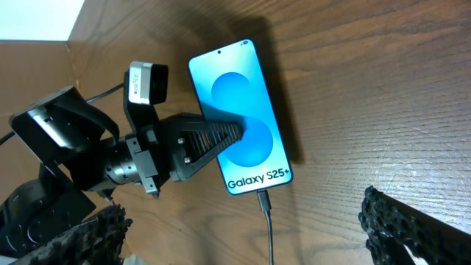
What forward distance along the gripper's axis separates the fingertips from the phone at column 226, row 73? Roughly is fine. 7 inches ahead.
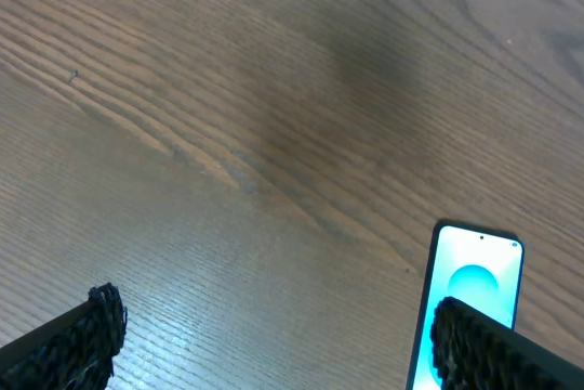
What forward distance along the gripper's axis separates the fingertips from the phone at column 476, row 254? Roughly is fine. 6 inches ahead.
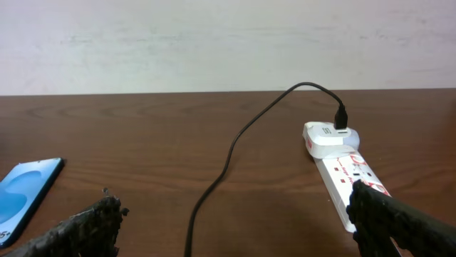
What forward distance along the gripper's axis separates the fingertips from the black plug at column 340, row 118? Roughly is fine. 9 inches ahead.
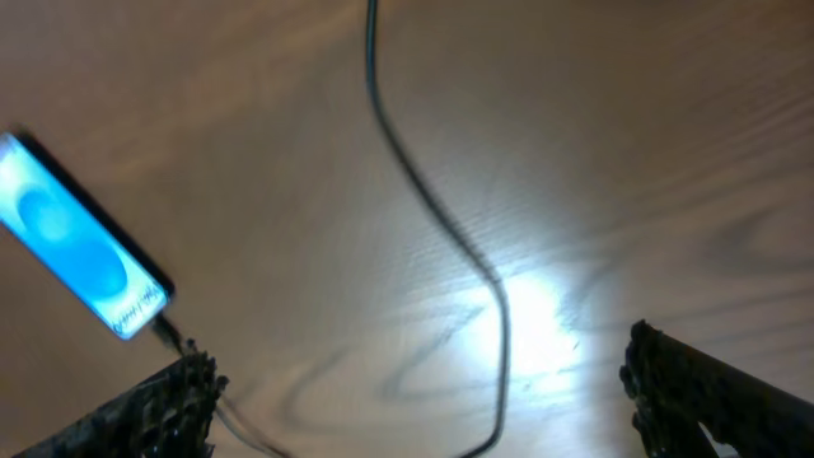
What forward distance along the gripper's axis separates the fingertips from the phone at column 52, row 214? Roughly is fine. 8 inches ahead.
